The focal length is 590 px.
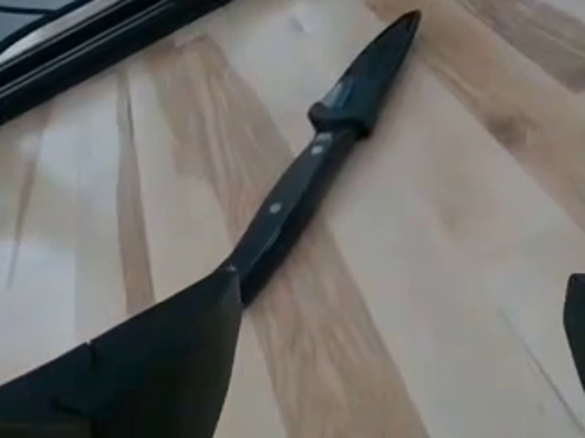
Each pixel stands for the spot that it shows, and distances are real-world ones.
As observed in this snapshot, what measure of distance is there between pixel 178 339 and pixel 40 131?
1.381 ft

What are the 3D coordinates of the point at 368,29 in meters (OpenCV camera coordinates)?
(0.049, -0.119, 0.366)

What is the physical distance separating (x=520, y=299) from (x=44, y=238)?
273 mm

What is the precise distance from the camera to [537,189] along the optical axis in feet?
0.77

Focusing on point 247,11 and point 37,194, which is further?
point 247,11

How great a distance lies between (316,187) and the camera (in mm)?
276

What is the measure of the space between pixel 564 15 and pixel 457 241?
154 millimetres

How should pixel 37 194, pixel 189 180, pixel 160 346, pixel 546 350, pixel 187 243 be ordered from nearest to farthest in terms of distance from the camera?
pixel 160 346 → pixel 546 350 → pixel 187 243 → pixel 189 180 → pixel 37 194

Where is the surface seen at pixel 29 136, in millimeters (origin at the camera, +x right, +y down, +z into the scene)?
(-193, -62, 456)

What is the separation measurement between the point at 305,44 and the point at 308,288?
19.7 centimetres

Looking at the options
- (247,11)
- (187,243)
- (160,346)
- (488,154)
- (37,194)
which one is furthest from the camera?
(247,11)

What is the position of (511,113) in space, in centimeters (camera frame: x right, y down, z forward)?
(10.3, -5.0, 26.7)

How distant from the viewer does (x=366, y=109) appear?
292 millimetres

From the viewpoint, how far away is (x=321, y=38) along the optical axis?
0.38m

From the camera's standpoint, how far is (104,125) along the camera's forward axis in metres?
0.42

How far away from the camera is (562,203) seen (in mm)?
224

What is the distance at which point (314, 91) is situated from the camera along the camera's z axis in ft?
1.13

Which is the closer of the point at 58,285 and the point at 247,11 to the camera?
the point at 58,285

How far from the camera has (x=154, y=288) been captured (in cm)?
29.0

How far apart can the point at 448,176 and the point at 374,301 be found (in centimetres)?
6.9

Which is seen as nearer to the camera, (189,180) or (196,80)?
(189,180)

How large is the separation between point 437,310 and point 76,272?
0.651 ft

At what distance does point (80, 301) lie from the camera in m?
0.31
